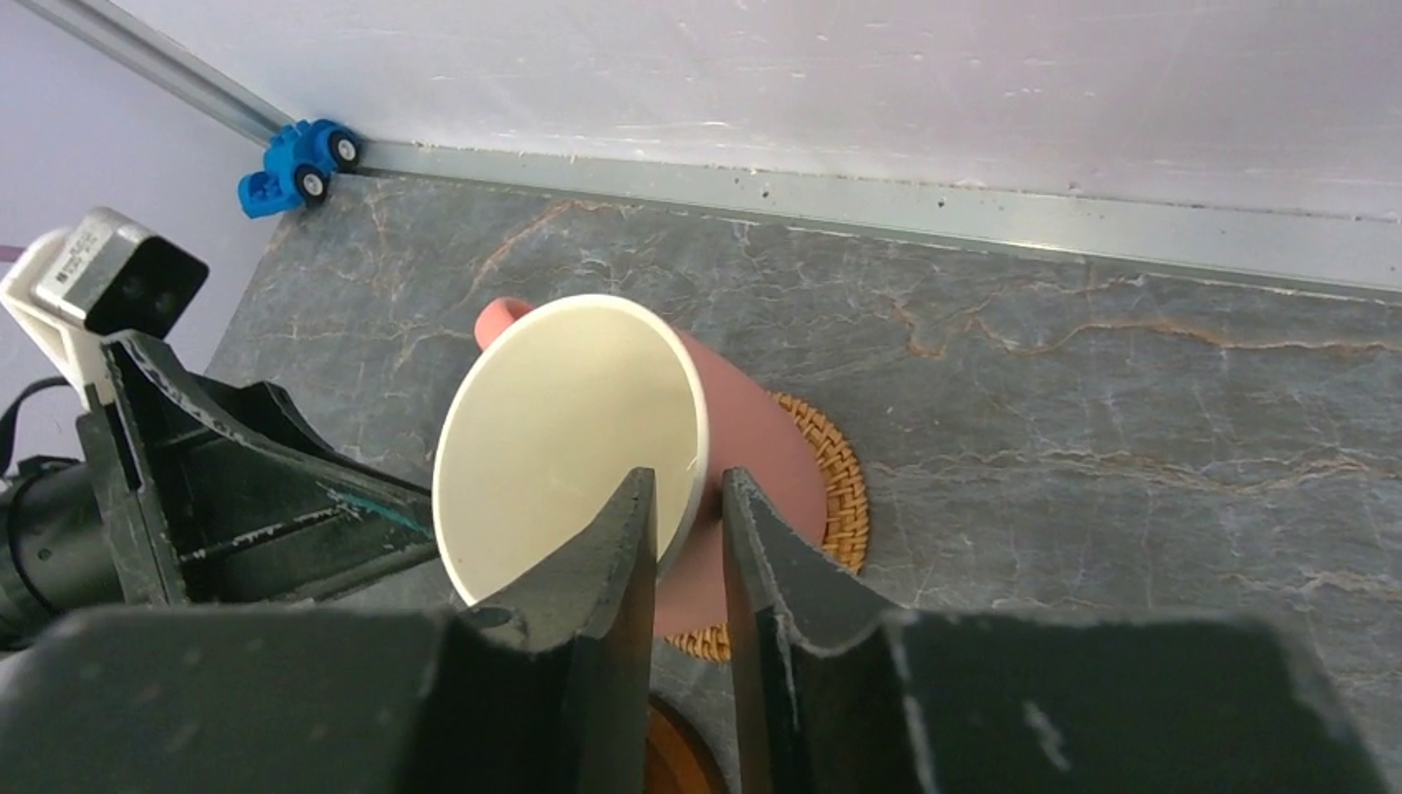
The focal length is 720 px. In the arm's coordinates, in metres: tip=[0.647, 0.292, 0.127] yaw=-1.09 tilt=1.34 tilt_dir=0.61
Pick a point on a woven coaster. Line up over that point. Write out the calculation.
Woven coaster: pixel (839, 533)
Where the gripper would land: (854, 568)
Offset right in the picture ≈ -0.003 m
Offset up in the picture ≈ 0.012 m
Picture right, in the arm's axes = (cos(yaw), sin(yaw)) = (cos(-1.09), sin(-1.09)) = (0.462, -0.887)
Picture up, in the arm's axes = (-sin(yaw), cos(yaw)) = (0.887, 0.462)
Move = offset right × picture right + offset up × picture up = -0.003 × (0.462, -0.887) + 0.012 × (0.887, 0.462) = (0.009, 0.008) m
Goal = tip + move = (0.647, 0.292) + (0.009, 0.008) = (0.656, 0.300) m
Length of the move = √(0.009² + 0.008²) = 0.012 m
Lined up already (within 0.02 m)? 0.012 < 0.02, so yes
